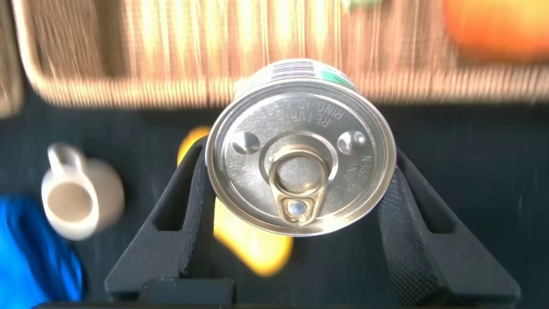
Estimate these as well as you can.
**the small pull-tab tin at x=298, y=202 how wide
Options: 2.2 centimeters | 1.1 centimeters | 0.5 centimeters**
2.2 centimeters

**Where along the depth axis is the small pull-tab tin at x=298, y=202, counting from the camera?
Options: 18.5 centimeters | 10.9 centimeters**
10.9 centimeters

